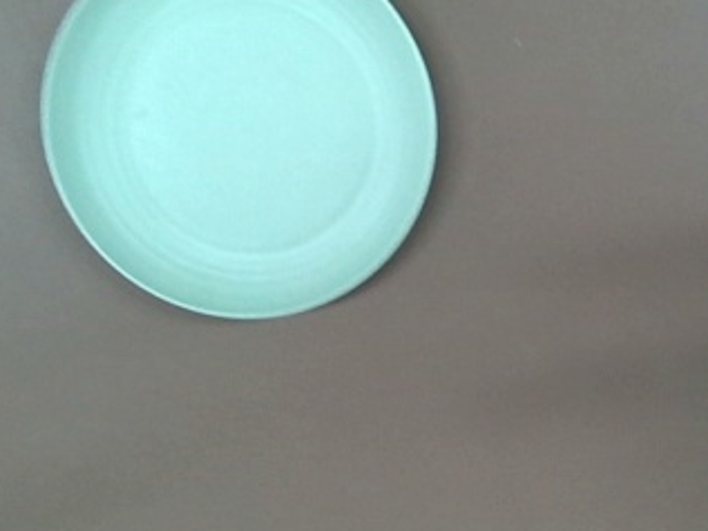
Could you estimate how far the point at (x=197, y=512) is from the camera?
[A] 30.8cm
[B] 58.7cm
[B] 58.7cm
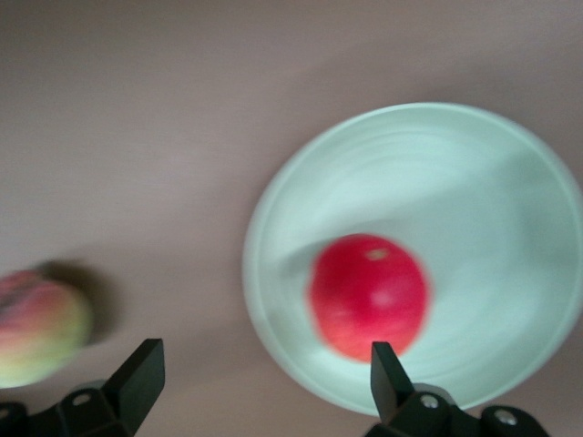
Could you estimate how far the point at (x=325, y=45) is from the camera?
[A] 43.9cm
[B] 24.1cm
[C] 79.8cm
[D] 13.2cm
[B] 24.1cm
